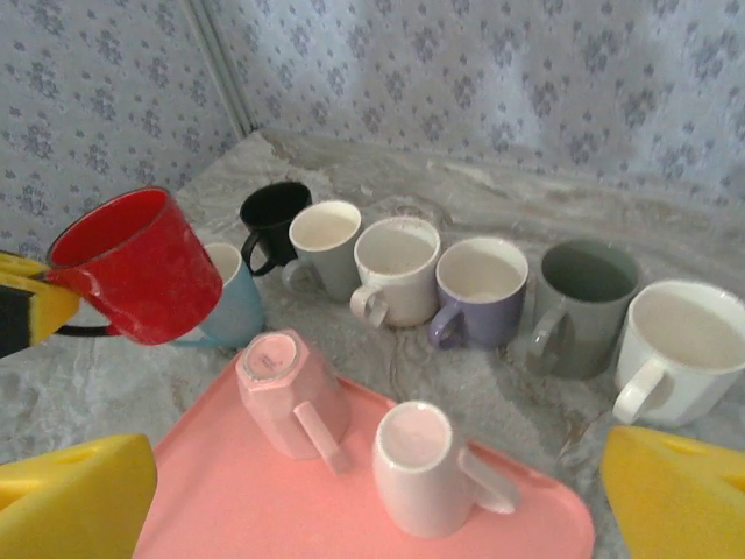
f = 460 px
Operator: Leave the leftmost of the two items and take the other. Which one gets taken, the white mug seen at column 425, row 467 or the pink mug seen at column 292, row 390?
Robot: the white mug
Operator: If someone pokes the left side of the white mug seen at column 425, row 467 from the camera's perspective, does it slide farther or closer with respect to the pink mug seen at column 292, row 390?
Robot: farther
